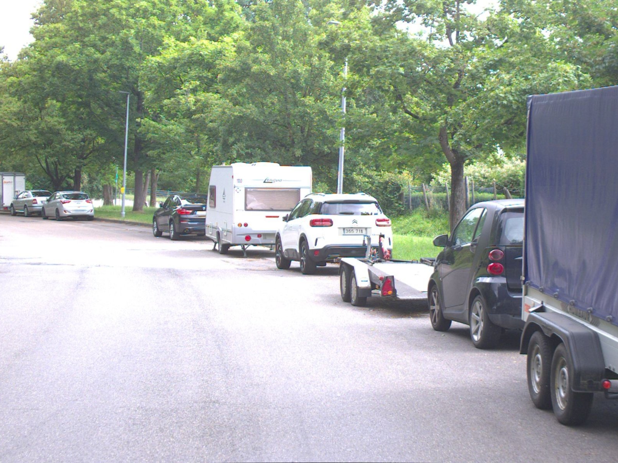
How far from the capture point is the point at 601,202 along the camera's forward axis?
30.2ft

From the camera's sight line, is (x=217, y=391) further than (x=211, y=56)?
No

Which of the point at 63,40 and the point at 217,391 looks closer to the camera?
the point at 217,391

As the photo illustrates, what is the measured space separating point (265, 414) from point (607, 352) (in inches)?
99.6

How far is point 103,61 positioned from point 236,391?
178ft

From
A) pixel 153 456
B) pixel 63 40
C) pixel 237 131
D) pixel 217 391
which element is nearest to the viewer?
pixel 153 456

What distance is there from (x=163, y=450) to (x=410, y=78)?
66.9 ft

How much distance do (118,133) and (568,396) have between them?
60982 mm

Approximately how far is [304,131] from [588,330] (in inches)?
1423

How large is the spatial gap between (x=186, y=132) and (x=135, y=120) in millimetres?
11446

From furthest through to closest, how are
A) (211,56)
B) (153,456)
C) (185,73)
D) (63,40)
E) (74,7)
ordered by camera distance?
(74,7), (63,40), (185,73), (211,56), (153,456)

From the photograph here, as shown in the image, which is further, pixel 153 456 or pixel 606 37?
pixel 606 37

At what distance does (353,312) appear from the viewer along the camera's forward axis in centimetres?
1838

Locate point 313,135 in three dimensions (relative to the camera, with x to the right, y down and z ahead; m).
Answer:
(0.17, -3.25, 45.20)

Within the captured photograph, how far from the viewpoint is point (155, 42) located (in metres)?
64.3

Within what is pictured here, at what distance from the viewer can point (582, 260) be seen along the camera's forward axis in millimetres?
9616

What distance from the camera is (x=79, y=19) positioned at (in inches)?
2580

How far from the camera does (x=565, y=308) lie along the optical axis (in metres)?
10.0

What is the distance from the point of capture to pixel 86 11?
211 feet

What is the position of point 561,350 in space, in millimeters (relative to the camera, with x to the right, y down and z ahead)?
(1839, 866, 9632)

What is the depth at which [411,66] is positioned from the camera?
27870 millimetres

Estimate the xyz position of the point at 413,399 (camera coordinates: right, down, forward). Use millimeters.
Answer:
(829, 1318, 10445)

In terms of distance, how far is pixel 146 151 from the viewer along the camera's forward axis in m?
68.2
